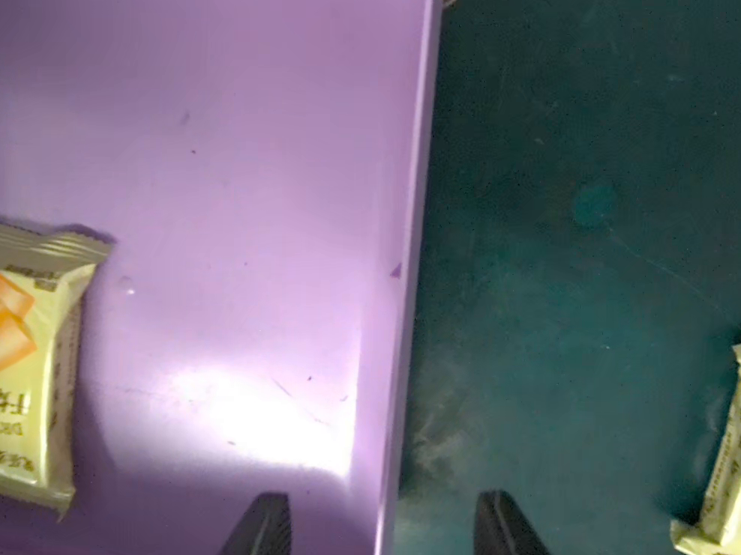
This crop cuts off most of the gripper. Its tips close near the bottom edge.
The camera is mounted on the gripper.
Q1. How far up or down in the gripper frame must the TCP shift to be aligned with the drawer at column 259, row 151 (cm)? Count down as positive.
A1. -4.0

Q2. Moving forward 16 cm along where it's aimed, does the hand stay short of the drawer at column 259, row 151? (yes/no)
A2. No

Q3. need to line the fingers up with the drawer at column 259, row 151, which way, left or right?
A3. left

